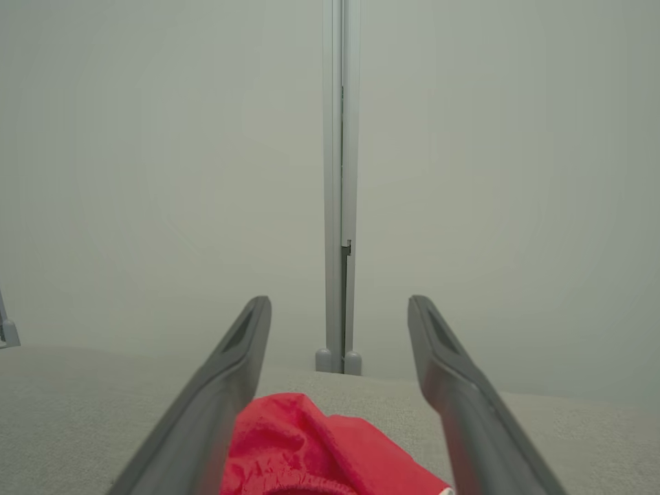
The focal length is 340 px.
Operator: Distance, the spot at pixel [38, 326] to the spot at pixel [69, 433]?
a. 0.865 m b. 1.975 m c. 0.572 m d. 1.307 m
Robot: a
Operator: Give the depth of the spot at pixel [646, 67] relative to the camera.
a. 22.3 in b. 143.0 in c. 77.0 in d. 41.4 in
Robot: a
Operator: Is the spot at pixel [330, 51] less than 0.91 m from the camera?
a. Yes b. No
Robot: a
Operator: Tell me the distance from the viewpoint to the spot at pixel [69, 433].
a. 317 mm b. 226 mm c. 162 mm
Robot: a
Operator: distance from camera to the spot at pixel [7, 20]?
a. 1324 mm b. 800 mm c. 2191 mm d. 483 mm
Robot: b
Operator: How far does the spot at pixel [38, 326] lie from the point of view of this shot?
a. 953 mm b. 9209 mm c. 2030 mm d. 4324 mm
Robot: a
